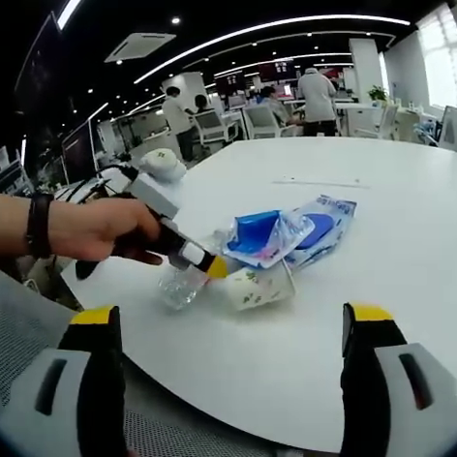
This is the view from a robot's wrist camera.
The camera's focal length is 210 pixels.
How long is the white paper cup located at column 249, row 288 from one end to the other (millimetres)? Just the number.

84

